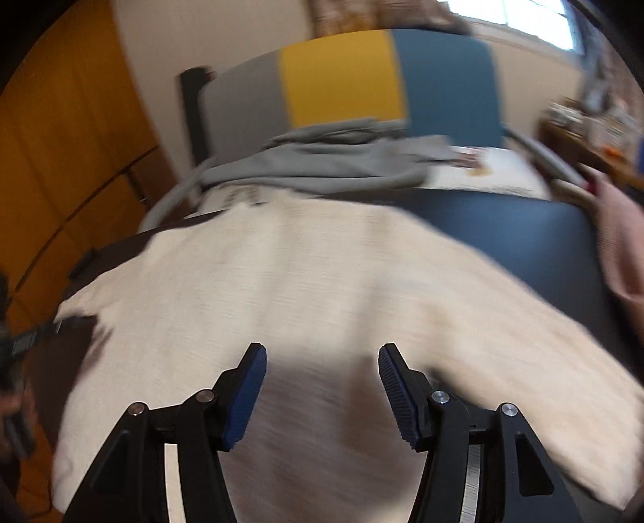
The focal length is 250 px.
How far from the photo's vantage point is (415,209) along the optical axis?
0.289m

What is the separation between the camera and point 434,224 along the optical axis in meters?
0.262

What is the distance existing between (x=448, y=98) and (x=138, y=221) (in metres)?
1.422

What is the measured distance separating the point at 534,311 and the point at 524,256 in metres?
0.100

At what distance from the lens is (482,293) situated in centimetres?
15.7

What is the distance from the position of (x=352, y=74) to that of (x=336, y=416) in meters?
0.883

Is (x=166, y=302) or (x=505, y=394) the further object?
(x=166, y=302)

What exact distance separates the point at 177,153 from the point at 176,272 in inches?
50.68

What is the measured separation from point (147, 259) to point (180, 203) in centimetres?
52.8

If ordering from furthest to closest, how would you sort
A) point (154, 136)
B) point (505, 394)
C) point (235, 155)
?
point (154, 136) > point (235, 155) > point (505, 394)

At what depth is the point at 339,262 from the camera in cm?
21.3

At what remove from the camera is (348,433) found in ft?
0.412

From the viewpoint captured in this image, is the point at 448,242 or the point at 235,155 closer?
the point at 448,242

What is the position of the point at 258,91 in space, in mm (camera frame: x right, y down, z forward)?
(-223, -682, 668)

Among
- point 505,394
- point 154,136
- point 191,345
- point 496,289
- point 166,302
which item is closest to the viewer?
point 505,394

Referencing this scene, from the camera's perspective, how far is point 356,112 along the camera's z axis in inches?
26.28

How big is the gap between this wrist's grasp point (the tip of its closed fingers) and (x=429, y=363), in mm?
65

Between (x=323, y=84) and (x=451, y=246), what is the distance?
0.756 meters

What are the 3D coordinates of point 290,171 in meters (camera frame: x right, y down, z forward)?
(-0.082, -0.300, 0.617)

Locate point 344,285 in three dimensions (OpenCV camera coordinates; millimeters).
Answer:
(18, 2, 194)

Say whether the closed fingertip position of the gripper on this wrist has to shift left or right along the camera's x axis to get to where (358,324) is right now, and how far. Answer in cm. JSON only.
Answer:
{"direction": "right", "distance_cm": 2.4}

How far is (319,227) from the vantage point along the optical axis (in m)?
0.252

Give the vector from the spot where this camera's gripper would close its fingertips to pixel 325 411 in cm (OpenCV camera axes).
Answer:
(0.1, 4.2, 0.7)

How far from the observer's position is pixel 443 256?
194mm

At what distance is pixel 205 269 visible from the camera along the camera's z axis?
0.257m

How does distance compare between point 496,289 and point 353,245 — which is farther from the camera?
point 353,245

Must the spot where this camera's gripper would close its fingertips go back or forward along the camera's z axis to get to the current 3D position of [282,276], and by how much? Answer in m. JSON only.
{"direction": "forward", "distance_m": 0.089}
